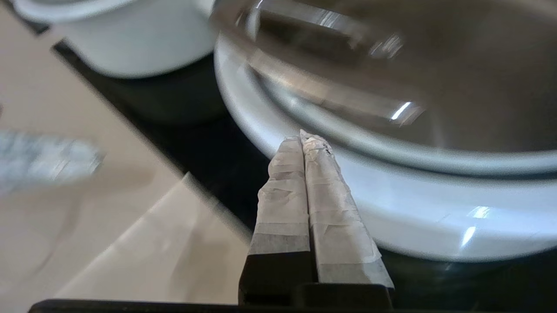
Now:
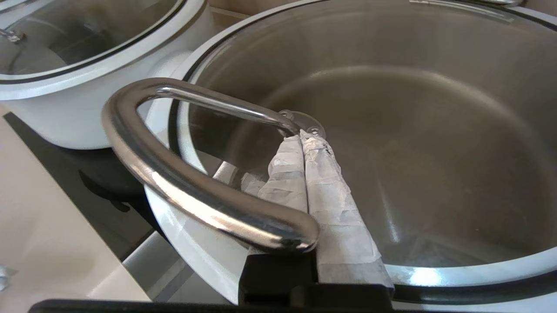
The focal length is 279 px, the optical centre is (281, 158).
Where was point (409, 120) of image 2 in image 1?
[472, 42]
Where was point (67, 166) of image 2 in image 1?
[116, 92]
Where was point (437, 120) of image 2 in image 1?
[506, 40]
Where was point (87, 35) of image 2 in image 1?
out of view
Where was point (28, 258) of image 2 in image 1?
[94, 170]
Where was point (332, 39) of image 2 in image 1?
out of view
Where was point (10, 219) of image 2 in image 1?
[73, 138]
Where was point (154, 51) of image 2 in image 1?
out of view
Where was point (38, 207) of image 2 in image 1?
[96, 128]
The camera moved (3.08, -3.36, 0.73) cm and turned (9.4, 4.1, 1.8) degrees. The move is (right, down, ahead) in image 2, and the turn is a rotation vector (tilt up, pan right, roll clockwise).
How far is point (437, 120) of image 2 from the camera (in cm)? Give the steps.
Same point in image 1: (506, 40)
Lens distortion: small
Without the rotation = (506, 40) rotated by (-9.4, -4.1, -1.8) degrees = (462, 89)
Shift in y = 89 - 120 = -31 px
Pixels from centre = 89 - 158 = -69 px
Depth = (focal length * move down - pixels from centre * move ahead) / shift = (279 * (-3.36) - (-69) * 0.73) / (-31) = (-937.44 - (-50.37)) / (-31) = -887.07 / (-31) = 28.6 cm
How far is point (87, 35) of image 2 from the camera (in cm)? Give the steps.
Same point in image 1: out of view, so can't triangulate
Estimated depth ≈ 47.0 cm
